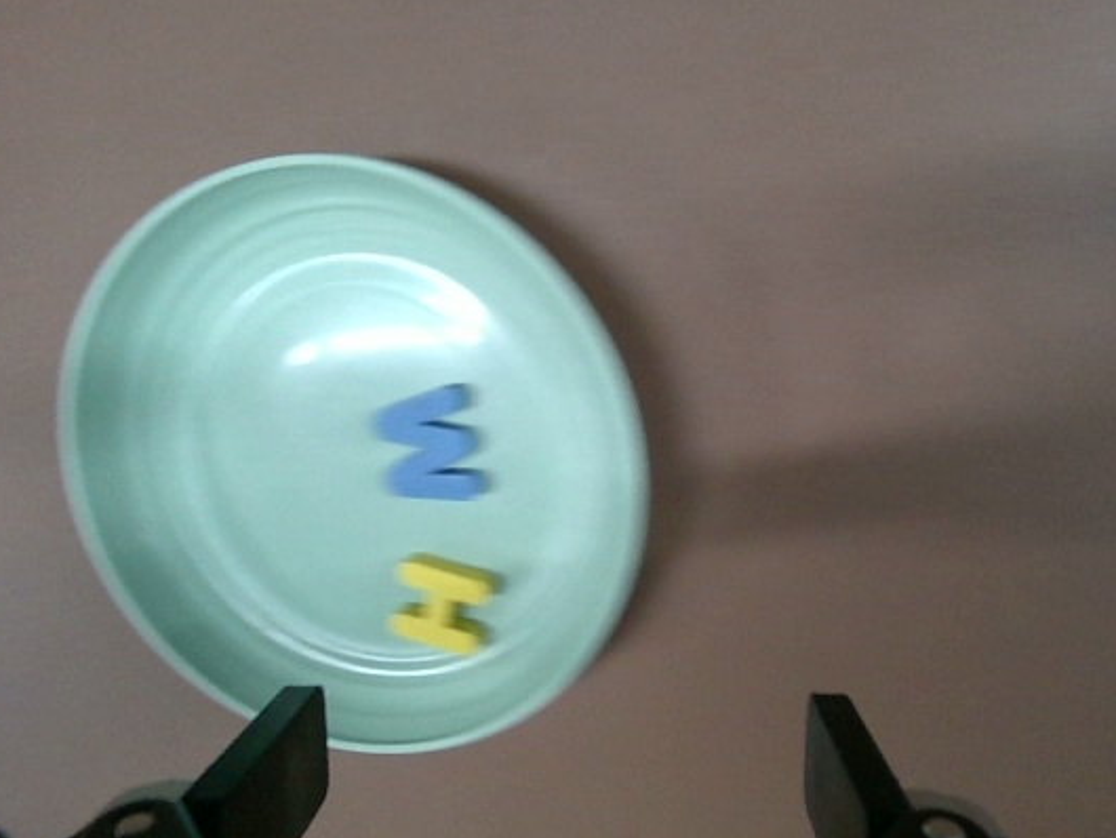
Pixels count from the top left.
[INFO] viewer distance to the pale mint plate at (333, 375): 27.8 cm.
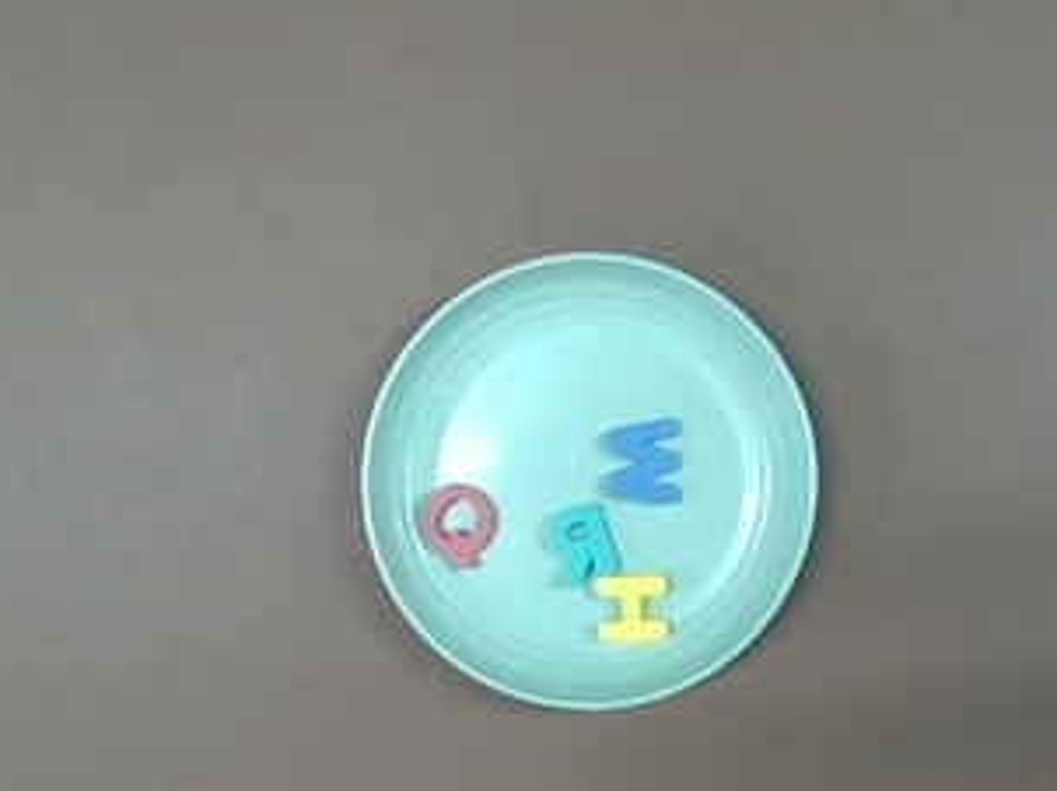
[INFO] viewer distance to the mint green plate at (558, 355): 61.1 cm.
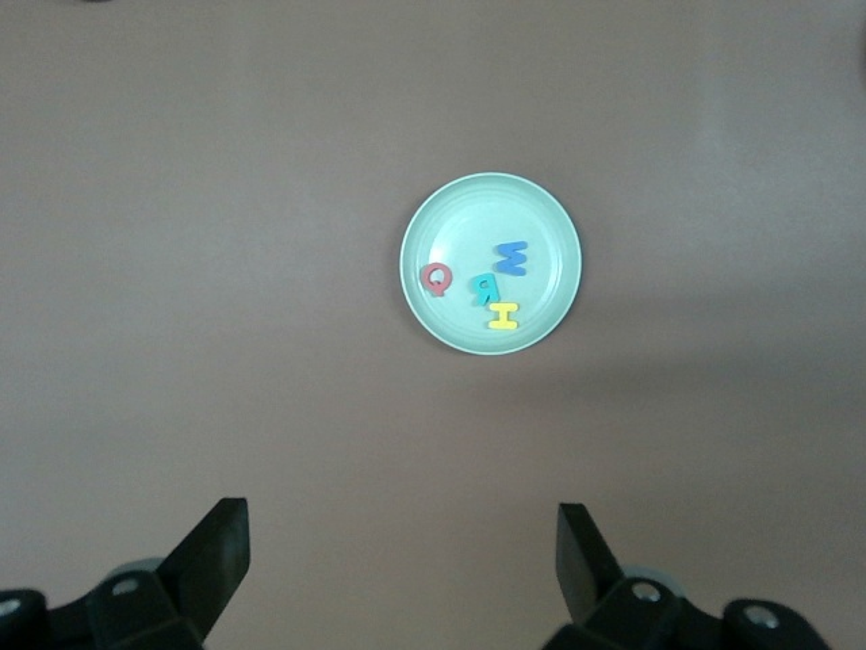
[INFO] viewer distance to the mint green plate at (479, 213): 59.2 cm.
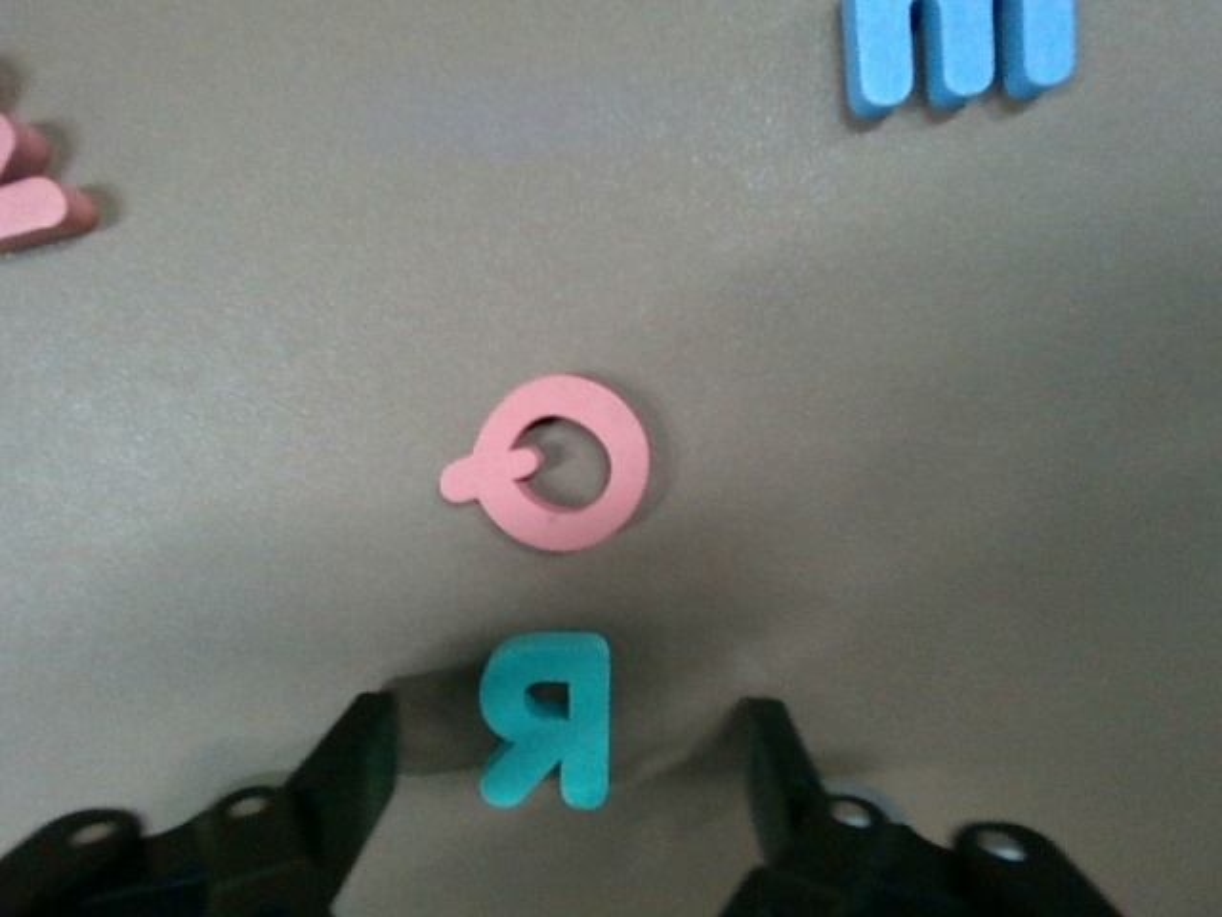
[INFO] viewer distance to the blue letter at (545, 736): 14.3 cm.
